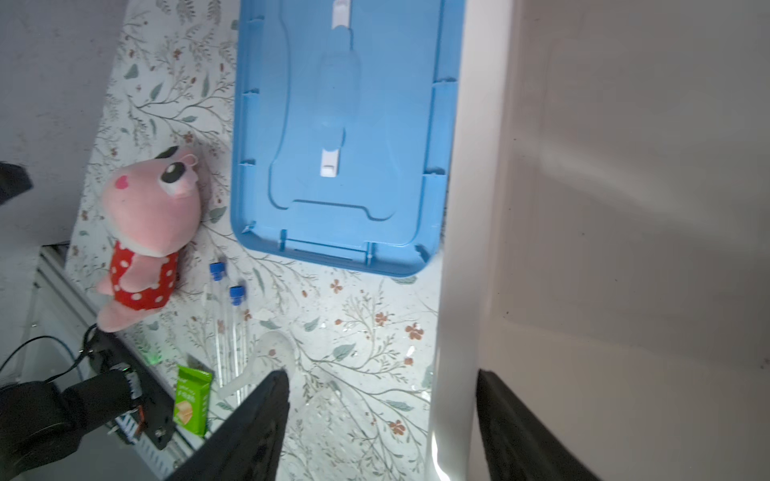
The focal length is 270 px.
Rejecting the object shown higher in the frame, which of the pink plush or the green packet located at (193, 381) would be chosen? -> the green packet
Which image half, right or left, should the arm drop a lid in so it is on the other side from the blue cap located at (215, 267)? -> right
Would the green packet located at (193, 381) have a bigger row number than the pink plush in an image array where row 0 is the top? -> yes
